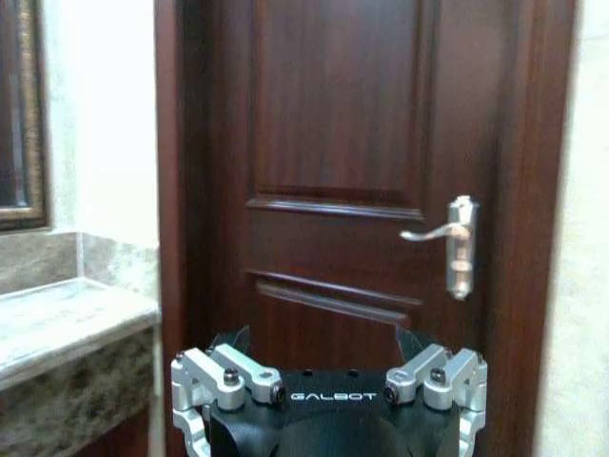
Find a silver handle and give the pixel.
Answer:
(455, 240)

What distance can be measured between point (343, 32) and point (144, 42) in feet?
1.727

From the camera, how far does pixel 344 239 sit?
2.158ft

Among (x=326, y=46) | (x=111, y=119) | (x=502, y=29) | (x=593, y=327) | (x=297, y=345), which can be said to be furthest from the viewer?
(x=111, y=119)

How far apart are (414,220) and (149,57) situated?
71.5 centimetres

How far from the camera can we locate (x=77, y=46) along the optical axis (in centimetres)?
91.4

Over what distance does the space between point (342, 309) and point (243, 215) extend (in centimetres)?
30.4

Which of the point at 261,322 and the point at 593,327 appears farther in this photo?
the point at 261,322

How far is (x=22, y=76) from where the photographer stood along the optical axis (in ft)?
2.583

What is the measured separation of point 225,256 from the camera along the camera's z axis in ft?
2.645

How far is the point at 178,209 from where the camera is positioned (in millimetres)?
733

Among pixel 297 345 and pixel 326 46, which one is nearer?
pixel 326 46

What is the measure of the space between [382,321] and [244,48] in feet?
1.876

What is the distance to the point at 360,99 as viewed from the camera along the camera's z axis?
2.050 ft

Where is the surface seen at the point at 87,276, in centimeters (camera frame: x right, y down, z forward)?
(-65.6, 9.1, 91.5)

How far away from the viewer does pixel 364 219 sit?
2.085 feet

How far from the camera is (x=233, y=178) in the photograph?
77.9 cm

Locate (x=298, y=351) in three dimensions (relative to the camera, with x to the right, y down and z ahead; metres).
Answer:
(-0.020, 0.205, 0.727)
